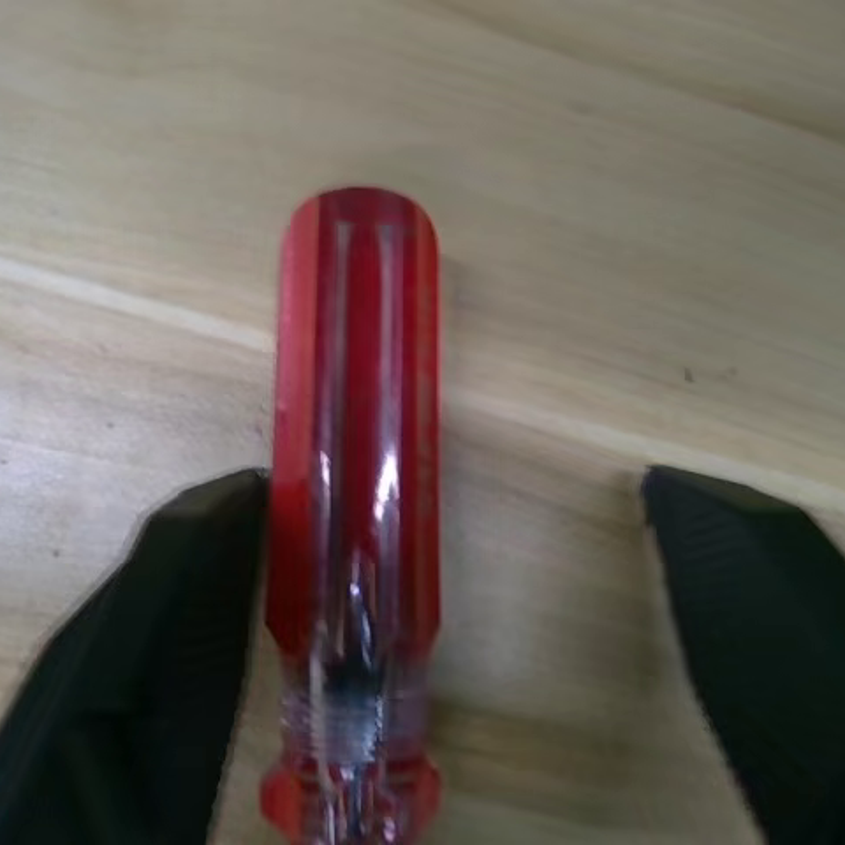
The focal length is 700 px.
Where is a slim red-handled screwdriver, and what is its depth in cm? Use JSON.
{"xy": [352, 513], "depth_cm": 8.7}
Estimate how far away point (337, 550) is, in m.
0.086
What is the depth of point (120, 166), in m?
0.112
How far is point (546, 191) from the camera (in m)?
0.116
